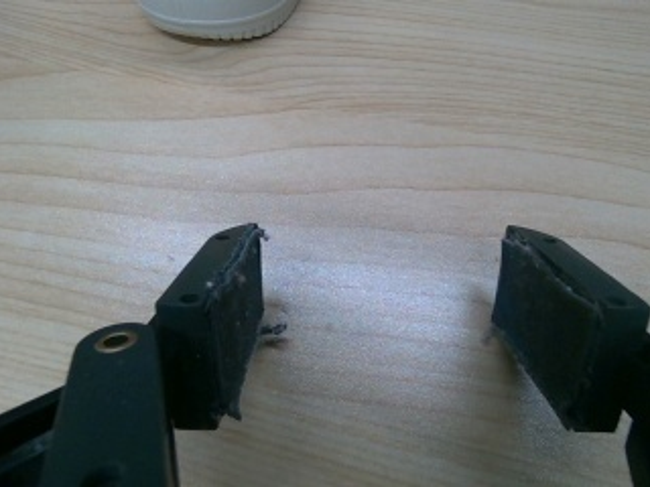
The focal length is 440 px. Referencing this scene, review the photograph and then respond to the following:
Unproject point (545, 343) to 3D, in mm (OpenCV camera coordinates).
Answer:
(38, 18, 75)

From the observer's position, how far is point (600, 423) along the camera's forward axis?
0.067 meters

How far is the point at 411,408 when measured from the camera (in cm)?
9.5

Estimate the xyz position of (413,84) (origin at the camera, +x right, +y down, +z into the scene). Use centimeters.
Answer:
(2.9, -5.3, 14.5)

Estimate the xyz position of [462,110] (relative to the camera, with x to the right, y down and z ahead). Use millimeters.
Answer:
(44, -42, 138)

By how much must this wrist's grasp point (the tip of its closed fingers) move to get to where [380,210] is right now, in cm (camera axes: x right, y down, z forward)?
(0.2, -1.6, 0.9)

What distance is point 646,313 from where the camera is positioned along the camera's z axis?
6.0cm

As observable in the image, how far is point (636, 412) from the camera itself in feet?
0.205

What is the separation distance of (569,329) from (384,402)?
0.143 feet

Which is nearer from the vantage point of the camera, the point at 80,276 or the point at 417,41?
the point at 80,276

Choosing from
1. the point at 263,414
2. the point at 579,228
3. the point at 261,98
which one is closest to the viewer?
the point at 263,414

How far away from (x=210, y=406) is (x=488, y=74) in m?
0.136

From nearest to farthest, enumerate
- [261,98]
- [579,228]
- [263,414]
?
1. [263,414]
2. [579,228]
3. [261,98]

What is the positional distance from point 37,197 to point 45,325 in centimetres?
4.0

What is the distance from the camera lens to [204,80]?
0.484 ft

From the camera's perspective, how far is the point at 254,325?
92mm

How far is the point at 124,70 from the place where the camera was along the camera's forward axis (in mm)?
151

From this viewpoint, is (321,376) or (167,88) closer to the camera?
(321,376)

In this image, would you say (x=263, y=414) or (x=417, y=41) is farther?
(x=417, y=41)

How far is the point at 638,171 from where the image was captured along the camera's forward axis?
4.91 inches

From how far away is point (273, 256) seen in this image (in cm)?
11.5

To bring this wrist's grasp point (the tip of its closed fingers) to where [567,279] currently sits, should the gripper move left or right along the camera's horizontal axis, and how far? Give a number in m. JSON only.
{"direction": "right", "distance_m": 0.026}

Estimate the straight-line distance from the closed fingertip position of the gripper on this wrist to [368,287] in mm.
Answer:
6

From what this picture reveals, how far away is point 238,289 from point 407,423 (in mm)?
51

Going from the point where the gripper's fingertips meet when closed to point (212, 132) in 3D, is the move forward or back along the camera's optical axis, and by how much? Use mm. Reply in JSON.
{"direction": "forward", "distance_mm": 24}

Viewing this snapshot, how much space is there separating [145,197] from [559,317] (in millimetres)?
107

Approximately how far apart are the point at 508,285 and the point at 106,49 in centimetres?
15.3
